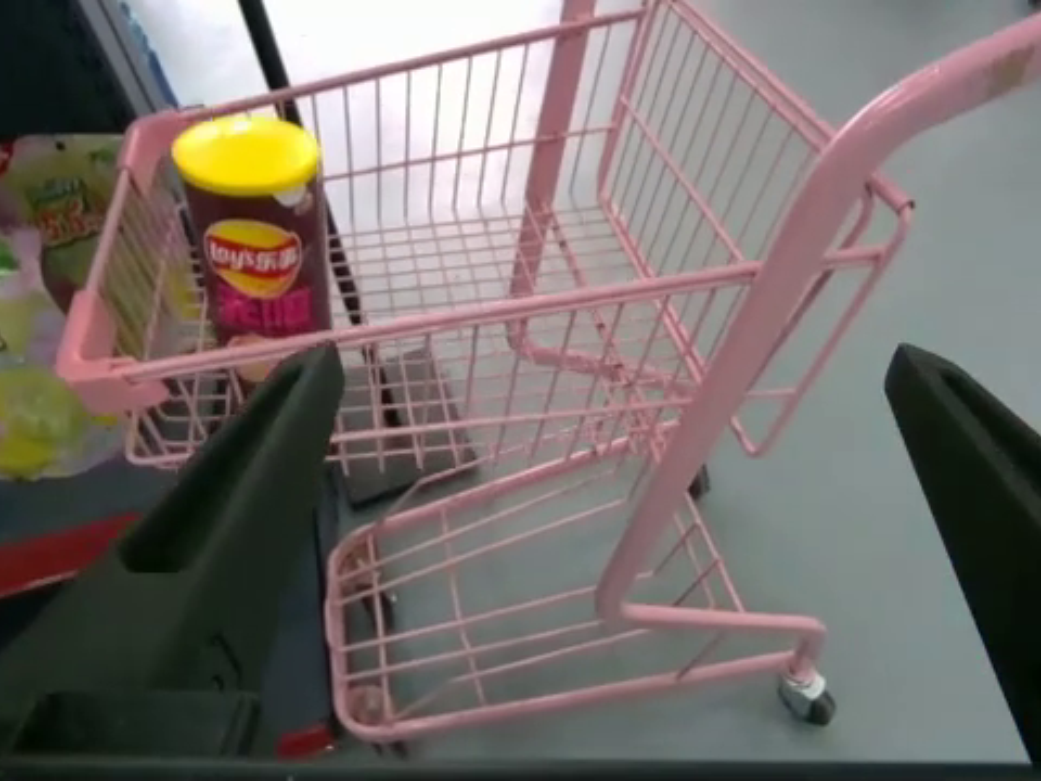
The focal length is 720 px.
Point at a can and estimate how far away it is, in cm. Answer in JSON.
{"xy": [243, 155], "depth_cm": 35.6}
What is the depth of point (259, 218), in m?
0.36
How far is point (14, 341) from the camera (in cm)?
52.7
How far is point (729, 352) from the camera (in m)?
0.41
